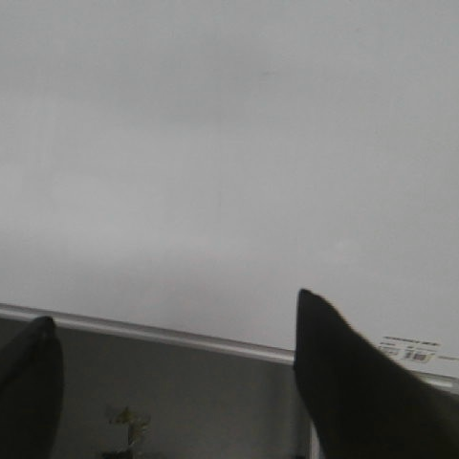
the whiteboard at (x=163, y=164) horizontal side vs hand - Left.
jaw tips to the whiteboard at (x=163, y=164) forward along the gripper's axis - 8.9in.
